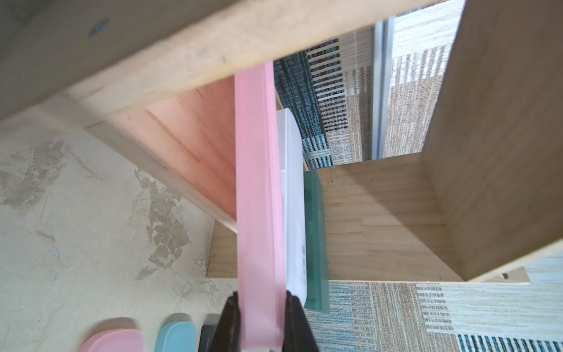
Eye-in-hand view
the surface at <523, 6> distance from viewpoint	0.166 m
depth at the surface at <175, 237>	0.368 m
farther of the surface at <477, 313> and the surface at <297, 220>	the surface at <477, 313>
estimated depth of the surface at <202, 288>	0.412 m
farthest of the surface at <474, 161> and the surface at <171, 253>	the surface at <171, 253>
point-to-point distance the surface at <477, 313>–the surface at <474, 161>	0.609 m
d(the surface at <175, 237>, the surface at <171, 253>)	0.026 m
